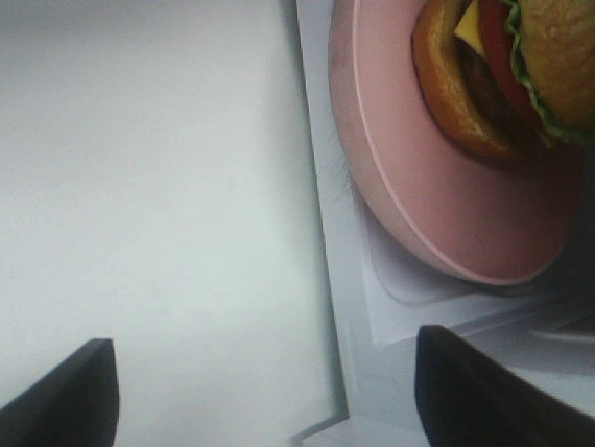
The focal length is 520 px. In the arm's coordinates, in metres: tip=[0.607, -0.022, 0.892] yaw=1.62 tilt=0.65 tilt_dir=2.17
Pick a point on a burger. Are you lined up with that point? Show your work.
Burger: pixel (505, 67)
Where the gripper would land if it went straight down: (77, 284)
Offset right in the picture ≈ 0.177 m
Offset up in the picture ≈ 0.105 m
Picture right, in the arm's axes = (cos(yaw), sin(yaw)) = (cos(1.62), sin(1.62)) = (-0.049, 0.999)
Picture up, in the arm's axes = (-sin(yaw), cos(yaw)) = (-0.999, -0.049)
Move = offset right × picture right + offset up × picture up = 0.177 × (-0.049, 0.999) + 0.105 × (-0.999, -0.049) = (-0.114, 0.172) m
Goal = tip + move = (0.607, -0.022) + (-0.114, 0.172) = (0.493, 0.150) m
Length of the move = √((-0.114)² + 0.172²) = 0.206 m
Lined up (within 0.02 m)? 0.206 ≥ 0.02, so no
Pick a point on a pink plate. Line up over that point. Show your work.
Pink plate: pixel (489, 225)
Where the gripper would land if it went straight down: (77, 284)
Offset right in the picture ≈ 0.206 m
Offset up in the picture ≈ 0.028 m
Picture right, in the arm's axes = (cos(yaw), sin(yaw)) = (cos(1.62), sin(1.62)) = (-0.049, 0.999)
Picture up, in the arm's axes = (-sin(yaw), cos(yaw)) = (-0.999, -0.049)
Move = offset right × picture right + offset up × picture up = 0.206 × (-0.049, 0.999) + 0.028 × (-0.999, -0.049) = (-0.038, 0.204) m
Goal = tip + move = (0.607, -0.022) + (-0.038, 0.204) = (0.569, 0.182) m
Length of the move = √((-0.038)² + 0.204²) = 0.208 m
Lined up to begin with (within 0.02 m)? 0.208 ≥ 0.02, so no
